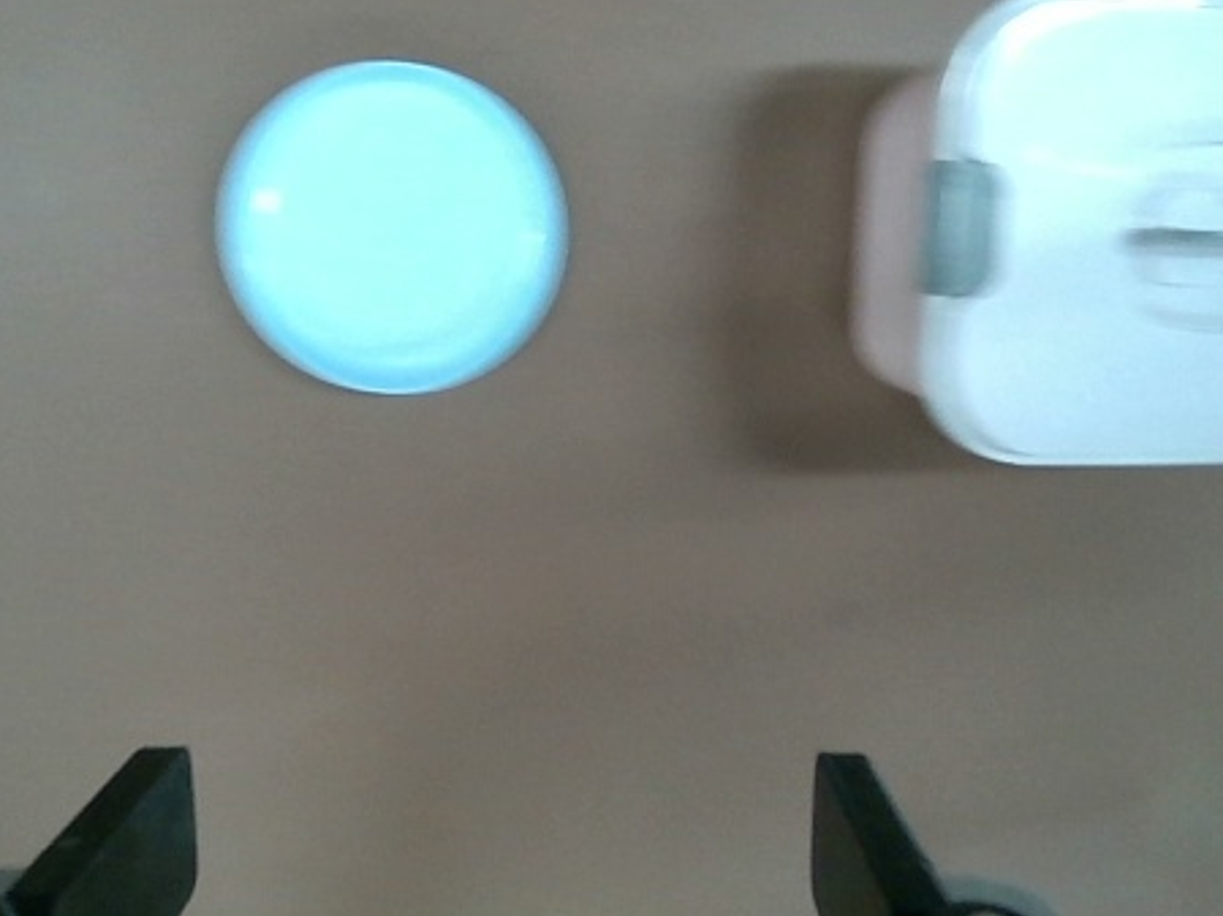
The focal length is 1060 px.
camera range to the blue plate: 608 mm
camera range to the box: 535 mm
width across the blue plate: 197 mm
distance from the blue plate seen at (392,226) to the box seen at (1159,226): 410 mm
